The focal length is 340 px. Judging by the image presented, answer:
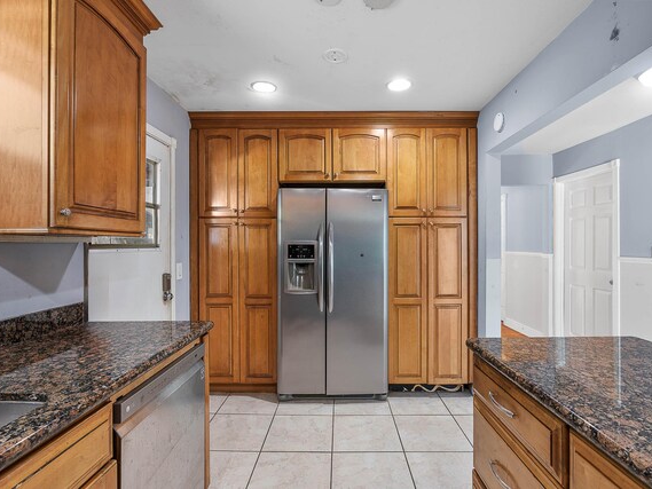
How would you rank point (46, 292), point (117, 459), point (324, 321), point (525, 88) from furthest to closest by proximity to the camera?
point (324, 321)
point (525, 88)
point (46, 292)
point (117, 459)

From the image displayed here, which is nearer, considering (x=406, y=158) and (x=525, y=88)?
(x=525, y=88)

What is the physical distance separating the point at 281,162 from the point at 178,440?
221 cm

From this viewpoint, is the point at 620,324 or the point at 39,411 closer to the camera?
the point at 39,411

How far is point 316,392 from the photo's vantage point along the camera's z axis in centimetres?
279

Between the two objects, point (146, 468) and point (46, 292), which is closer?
point (146, 468)

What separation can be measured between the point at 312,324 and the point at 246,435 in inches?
35.3

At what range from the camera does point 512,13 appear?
1.63 metres

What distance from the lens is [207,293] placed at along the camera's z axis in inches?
119

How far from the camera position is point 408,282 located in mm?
2960

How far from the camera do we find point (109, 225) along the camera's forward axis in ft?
4.54

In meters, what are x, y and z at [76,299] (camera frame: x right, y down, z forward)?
(-1.23, 0.27, 1.72)

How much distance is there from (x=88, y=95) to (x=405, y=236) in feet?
7.73

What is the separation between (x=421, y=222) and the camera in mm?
2958

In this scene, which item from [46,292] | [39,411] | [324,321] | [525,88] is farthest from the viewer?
[324,321]

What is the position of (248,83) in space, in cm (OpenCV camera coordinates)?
(-55, -115, 244)

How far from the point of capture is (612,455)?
0.69 metres

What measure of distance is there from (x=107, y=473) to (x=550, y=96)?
2544mm

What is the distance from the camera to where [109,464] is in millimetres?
1023

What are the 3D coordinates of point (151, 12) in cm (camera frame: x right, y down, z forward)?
(-83, -111, 165)

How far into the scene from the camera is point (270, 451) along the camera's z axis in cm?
217

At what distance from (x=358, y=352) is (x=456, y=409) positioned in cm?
90

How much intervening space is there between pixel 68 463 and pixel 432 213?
9.02 ft
